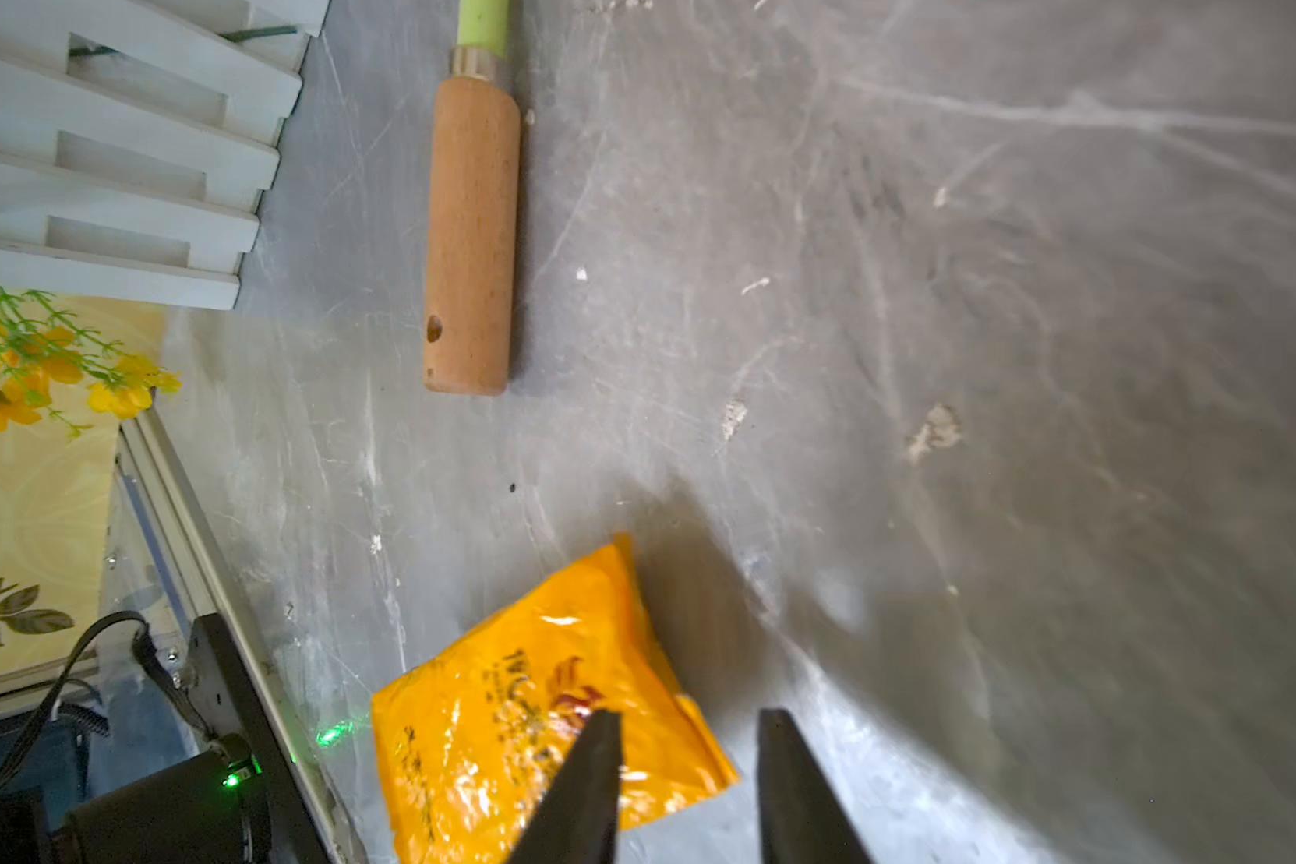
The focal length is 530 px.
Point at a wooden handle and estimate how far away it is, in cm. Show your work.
Position in the image: (478, 132)
Endpoints: (429, 233), (515, 238)
Span in the image = √((515 - 429)² + (238 - 233)²) = 86 px
Physical span ≈ 2.4 cm
Distance = focal length · physical span / span in the image = 530 · 2.4 / 86 = 14.8 cm
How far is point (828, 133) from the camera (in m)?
0.112
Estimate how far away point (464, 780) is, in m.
0.127
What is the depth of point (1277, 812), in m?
0.079
